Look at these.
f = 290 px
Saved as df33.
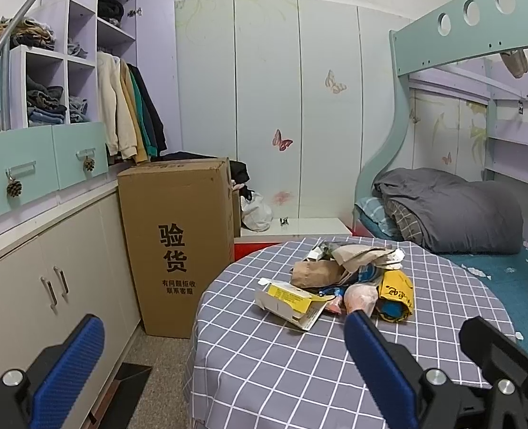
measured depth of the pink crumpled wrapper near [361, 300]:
372 mm
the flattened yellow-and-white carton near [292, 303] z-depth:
389 mm
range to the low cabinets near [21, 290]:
538 mm
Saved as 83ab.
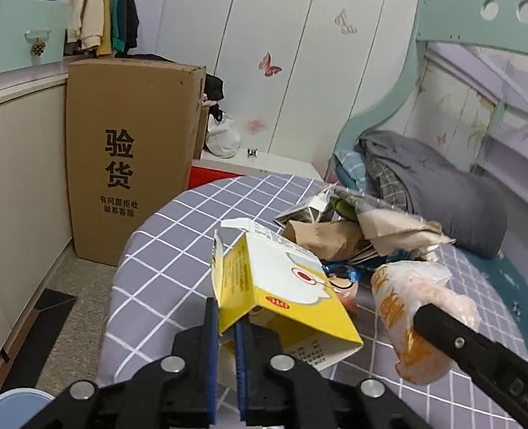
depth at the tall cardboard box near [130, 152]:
896 mm
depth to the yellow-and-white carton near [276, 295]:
116 mm
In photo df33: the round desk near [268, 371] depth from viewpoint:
315 mm
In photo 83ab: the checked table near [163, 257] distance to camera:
261 mm
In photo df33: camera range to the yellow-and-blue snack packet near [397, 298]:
387 mm
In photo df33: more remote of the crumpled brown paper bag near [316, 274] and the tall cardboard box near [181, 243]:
the tall cardboard box
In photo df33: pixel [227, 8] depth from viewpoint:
1515 mm
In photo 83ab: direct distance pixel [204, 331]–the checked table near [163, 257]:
176 mm
